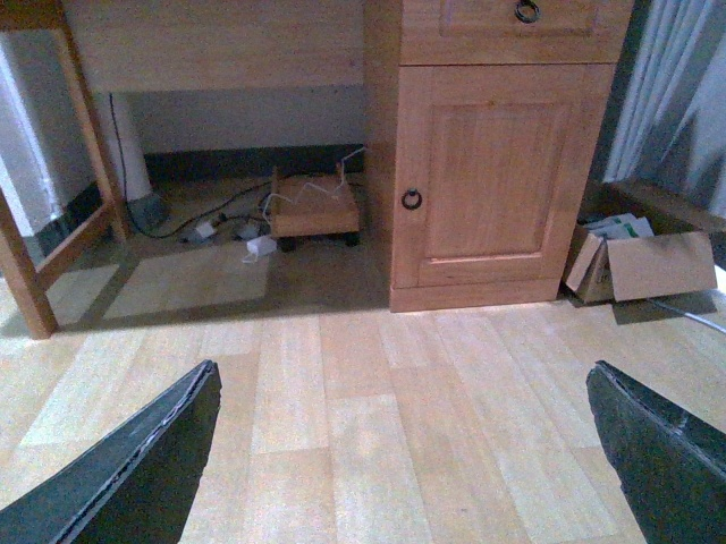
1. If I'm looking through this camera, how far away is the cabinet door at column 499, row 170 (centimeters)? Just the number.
92.6
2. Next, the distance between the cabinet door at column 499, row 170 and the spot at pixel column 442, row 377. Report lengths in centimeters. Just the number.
43.7
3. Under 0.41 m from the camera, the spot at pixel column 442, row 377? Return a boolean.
False
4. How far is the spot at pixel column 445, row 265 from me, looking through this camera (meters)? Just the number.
1.025
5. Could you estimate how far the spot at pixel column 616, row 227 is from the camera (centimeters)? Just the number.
104.3
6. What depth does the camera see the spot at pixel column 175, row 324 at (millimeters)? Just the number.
1042
